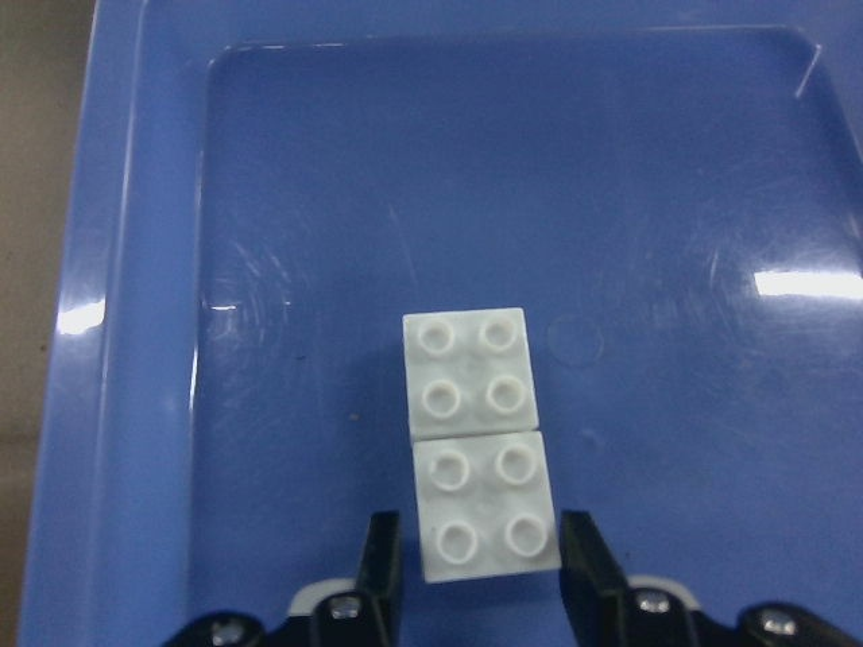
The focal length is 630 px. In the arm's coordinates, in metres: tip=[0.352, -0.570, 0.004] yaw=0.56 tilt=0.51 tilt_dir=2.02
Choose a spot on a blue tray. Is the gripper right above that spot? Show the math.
Blue tray: pixel (135, 337)
Spot straight below the gripper: (480, 549)
Error right in the picture: about -0.088 m
Error up in the picture: about 0.052 m
Picture right, in the arm's axes = (cos(yaw), sin(yaw)) = (cos(0.56), sin(0.56)) = (0.847, 0.531)
Picture up, in the arm's axes = (-sin(yaw), cos(yaw)) = (-0.531, 0.847)
Move = error right * picture right + error up * picture up = -0.088 * (0.847, 0.531) + 0.052 * (-0.531, 0.847) = (-0.102, -0.003) m
Target = tip + move = (0.352, -0.570) + (-0.102, -0.003) = (0.250, -0.573) m
Distance to move = sqrt((-0.102)^2 + (-0.003)^2) = 0.102 m
Lined up (within 0.02 m)? 0.102 >= 0.02, so no
